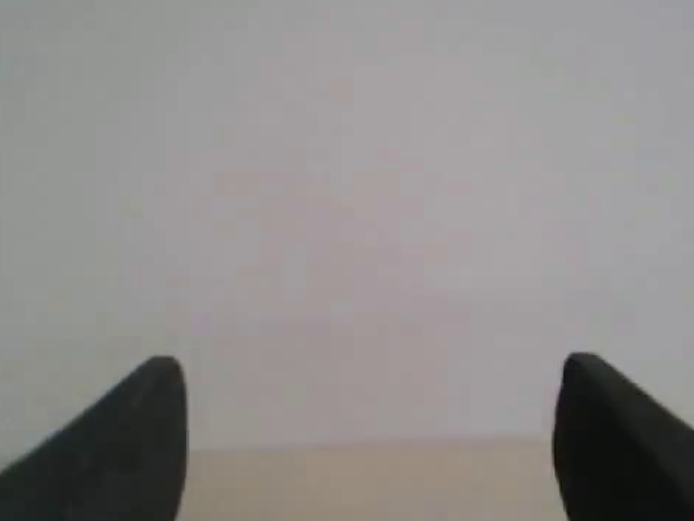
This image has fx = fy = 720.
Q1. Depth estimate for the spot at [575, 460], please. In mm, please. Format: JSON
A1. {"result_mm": 107}

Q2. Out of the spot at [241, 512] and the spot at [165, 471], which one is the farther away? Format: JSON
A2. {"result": "spot at [241, 512]"}

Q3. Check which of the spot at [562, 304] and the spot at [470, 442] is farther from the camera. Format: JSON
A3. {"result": "spot at [470, 442]"}

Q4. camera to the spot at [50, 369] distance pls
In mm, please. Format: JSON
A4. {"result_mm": 744}

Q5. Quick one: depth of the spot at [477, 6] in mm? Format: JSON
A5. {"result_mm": 505}

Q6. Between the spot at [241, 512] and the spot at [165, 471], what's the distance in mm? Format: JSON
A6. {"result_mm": 661}

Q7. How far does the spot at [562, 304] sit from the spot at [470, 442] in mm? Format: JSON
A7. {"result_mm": 187}

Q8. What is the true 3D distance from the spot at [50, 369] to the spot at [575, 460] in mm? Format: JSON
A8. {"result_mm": 720}

